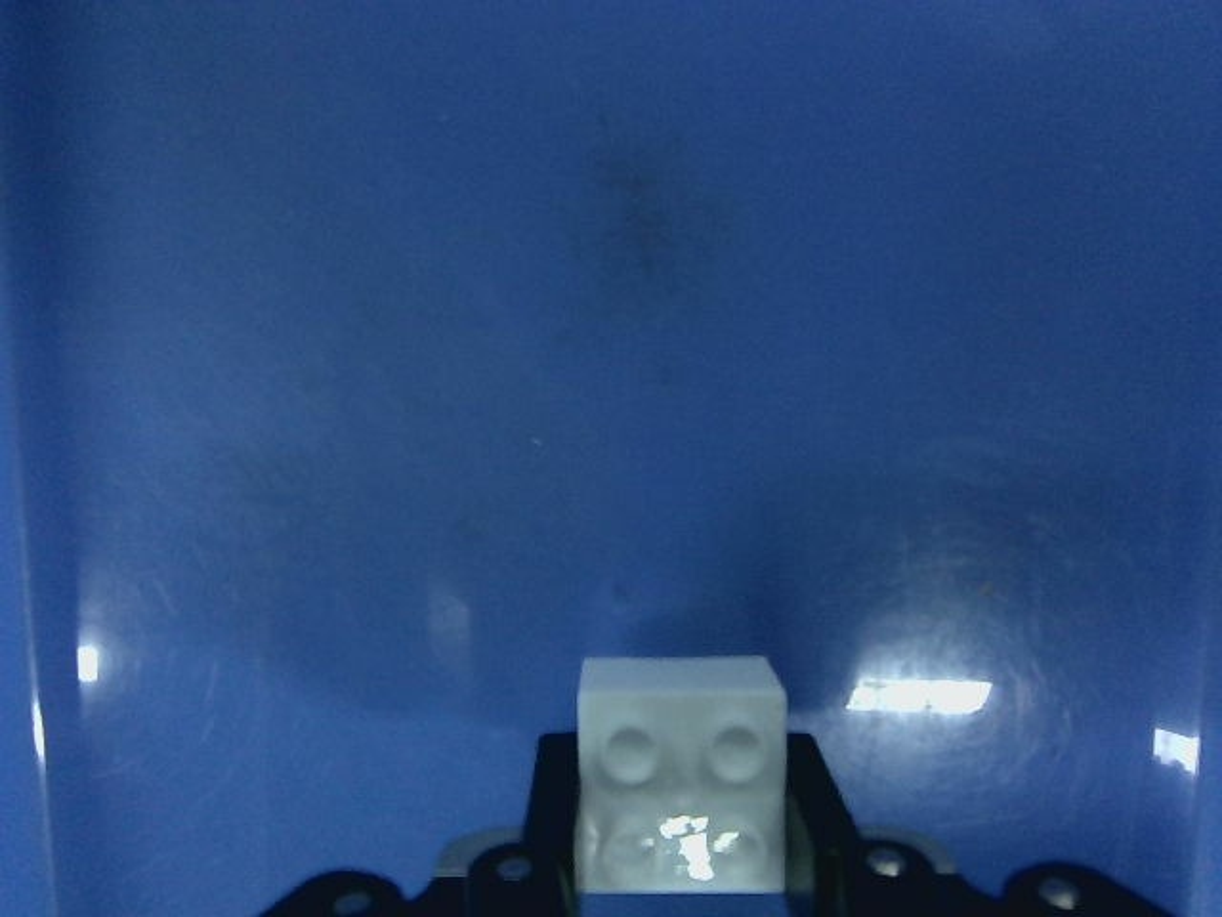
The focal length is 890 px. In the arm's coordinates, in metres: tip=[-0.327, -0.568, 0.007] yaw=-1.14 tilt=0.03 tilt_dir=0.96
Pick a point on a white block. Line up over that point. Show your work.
White block: at (680, 736)
Going straight down, the gripper lands at: (684, 779)
Error right in the image ≈ -0.001 m
Error up in the image ≈ 0.016 m
Image right, in the arm's axes = (cos(yaw), sin(yaw)) = (cos(-1.14), sin(-1.14)) = (0.418, -0.909)
Image up, in the arm's axes = (-sin(yaw), cos(yaw)) = (0.909, 0.418)
Move = error right * image right + error up * image up = -0.001 * (0.418, -0.909) + 0.016 * (0.909, 0.418) = (0.014, 0.008) m
Target = tip + move = (-0.327, -0.568) + (0.014, 0.008) = (-0.313, -0.560) m
Distance to move = sqrt(0.014^2 + 0.008^2) = 0.016 m
Lined up before moving (within 0.02 m)? 0.016 < 0.02, so yes
